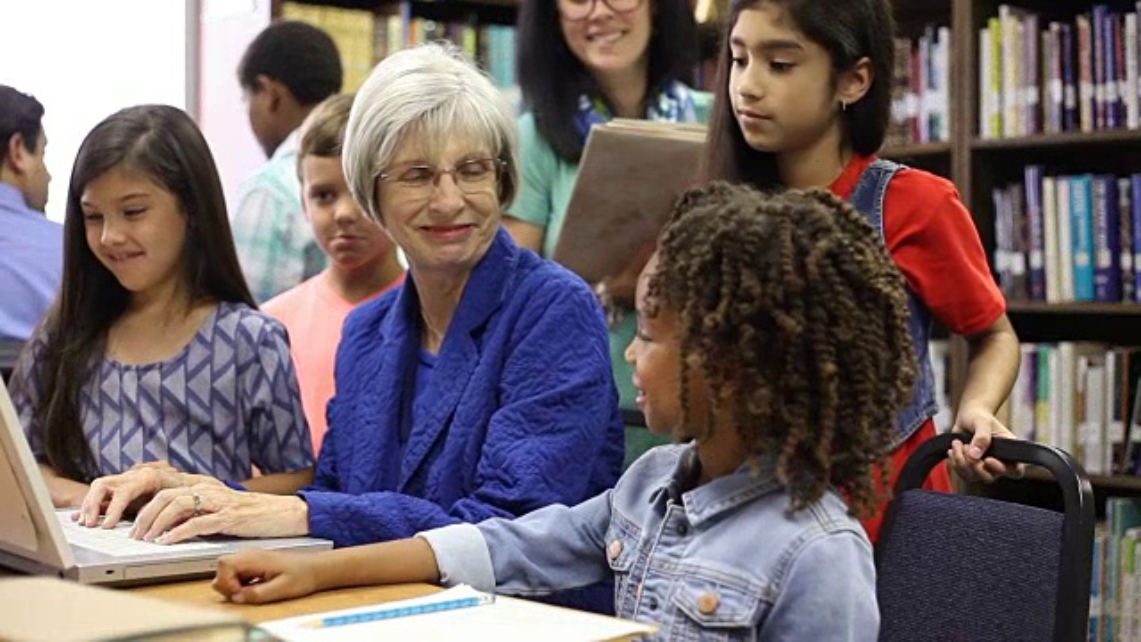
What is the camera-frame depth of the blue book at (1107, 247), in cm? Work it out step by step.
Edge pixels: (1104, 176), (1107, 302)
Physical size across the line of sight ≈ 27.2 cm
Size in pixels = √((1107 - 1104)² + (302 - 176)²) = 126 px
Focal length ≈ 1540 px
Distance from the camera = focal length · physical size / size in pixels = 1540 · 27.2 / 126 = 332.4 cm
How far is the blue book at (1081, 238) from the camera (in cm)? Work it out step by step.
Edge pixels: (1080, 176), (1084, 301)
Physical size across the line of sight ≈ 27.1 cm
Size in pixels = √((1084 - 1080)² + (301 - 176)²) = 125 px
Distance from the camera = focal length · physical size / size in pixels = 1540 · 27.1 / 125 = 333.9 cm
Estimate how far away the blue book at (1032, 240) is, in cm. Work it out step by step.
Edge pixels: (1033, 165), (1036, 300)
Physical size across the line of sight ≈ 29.8 cm
Size in pixels = √((1036 - 1033)² + (300 - 165)²) = 135 px
Distance from the camera = focal length · physical size / size in pixels = 1540 · 29.8 / 135 = 339.9 cm
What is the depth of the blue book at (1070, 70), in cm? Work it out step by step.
Edge pixels: (1068, 23), (1070, 131)
Physical size across the line of sight ≈ 23.6 cm
Size in pixels = √((1070 - 1068)² + (131 - 23)²) = 108 px
Distance from the camera = focal length · physical size / size in pixels = 1540 · 23.6 / 108 = 336.5 cm
